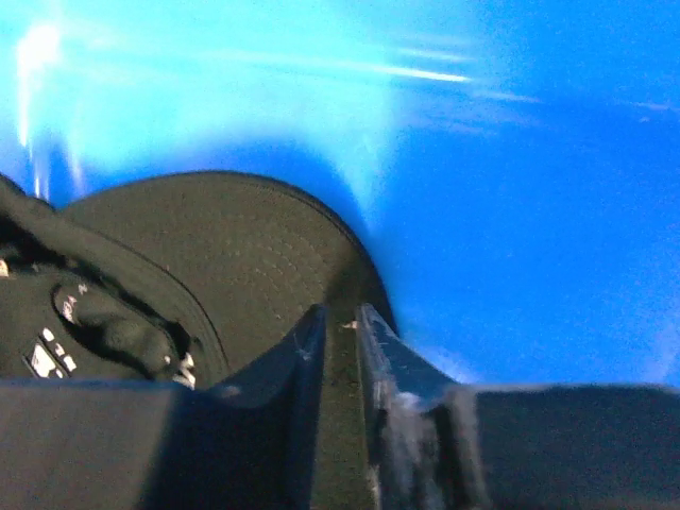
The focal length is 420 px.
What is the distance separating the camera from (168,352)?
7.19 inches

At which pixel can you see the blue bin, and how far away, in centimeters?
[531,160], 12.3 centimeters

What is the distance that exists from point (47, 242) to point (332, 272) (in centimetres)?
13.8

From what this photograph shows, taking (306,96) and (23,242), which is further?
(23,242)

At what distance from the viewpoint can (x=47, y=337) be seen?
0.197m

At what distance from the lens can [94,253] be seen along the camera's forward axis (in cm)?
18.5

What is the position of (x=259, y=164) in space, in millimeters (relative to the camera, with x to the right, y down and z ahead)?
(-33, -38, 165)

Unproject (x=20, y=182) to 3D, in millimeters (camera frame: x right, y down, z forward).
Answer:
(-177, -42, 225)

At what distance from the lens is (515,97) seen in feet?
0.397

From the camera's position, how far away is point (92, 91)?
198 millimetres

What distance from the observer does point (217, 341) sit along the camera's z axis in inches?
6.86

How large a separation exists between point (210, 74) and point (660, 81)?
0.151 meters

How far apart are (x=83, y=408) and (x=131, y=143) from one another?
0.191 meters

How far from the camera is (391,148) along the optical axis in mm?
141

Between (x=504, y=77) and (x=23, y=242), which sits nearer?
(x=504, y=77)

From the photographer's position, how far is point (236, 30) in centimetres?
15.7

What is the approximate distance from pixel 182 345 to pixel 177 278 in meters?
0.030

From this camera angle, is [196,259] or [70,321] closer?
[196,259]
